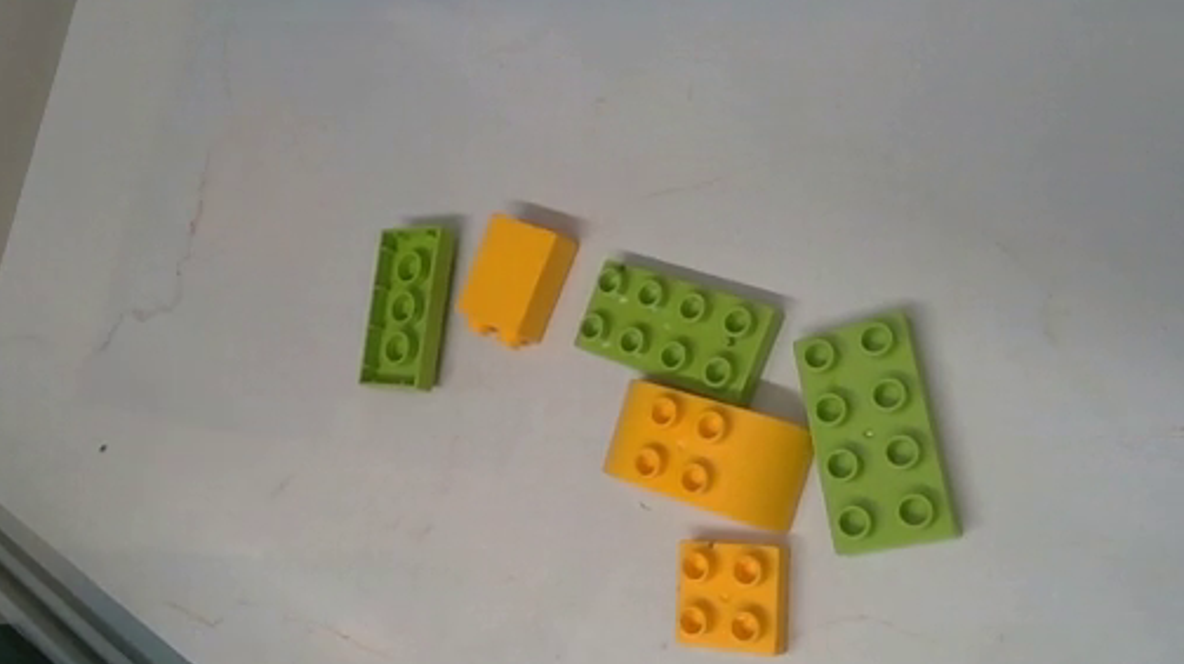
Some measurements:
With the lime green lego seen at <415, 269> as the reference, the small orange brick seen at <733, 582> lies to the right in the picture.
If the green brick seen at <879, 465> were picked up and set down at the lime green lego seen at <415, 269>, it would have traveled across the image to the left.
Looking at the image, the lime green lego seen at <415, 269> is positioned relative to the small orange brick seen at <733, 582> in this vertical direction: up.
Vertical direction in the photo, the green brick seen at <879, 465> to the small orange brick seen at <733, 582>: down.
